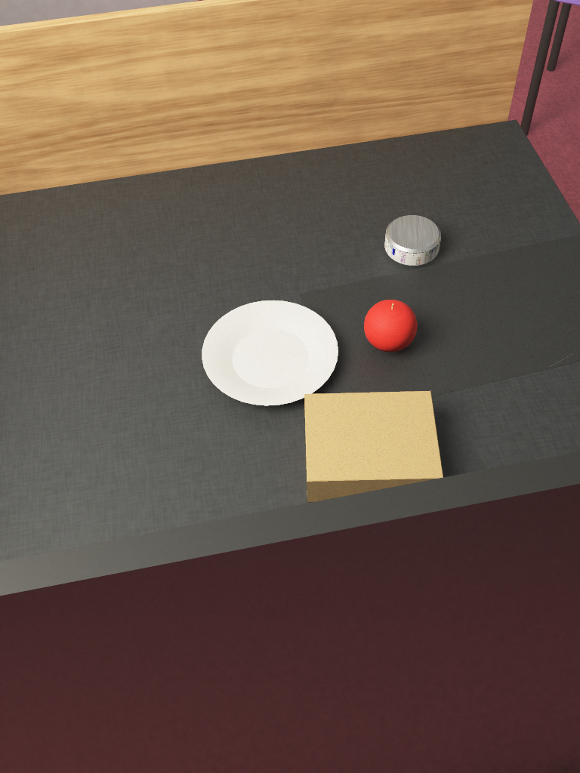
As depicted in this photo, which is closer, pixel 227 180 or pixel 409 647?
pixel 409 647

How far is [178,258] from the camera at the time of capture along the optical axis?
4.277ft

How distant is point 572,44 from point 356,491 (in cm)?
244.0

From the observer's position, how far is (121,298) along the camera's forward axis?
1.254 meters

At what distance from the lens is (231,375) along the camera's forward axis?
1.149 meters

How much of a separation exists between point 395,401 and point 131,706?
55.9 cm

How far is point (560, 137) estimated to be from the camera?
2555mm

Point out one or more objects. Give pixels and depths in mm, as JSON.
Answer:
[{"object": "can", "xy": [412, 240], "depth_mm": 1265}, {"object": "plate", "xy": [269, 352], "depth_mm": 1177}]

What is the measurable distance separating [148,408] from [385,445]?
13.05 inches

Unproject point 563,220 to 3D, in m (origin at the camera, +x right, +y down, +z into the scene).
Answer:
(0.440, -0.268, 1.335)

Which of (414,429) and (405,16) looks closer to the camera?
(414,429)

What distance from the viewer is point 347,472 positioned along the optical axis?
39.38 inches

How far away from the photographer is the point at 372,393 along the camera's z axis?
107.0cm

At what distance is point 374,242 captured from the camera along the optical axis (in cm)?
131.4

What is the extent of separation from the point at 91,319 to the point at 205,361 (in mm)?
206

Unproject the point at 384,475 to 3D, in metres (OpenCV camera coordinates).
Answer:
(0.114, 0.108, 0.996)

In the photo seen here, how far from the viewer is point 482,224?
52.49 inches
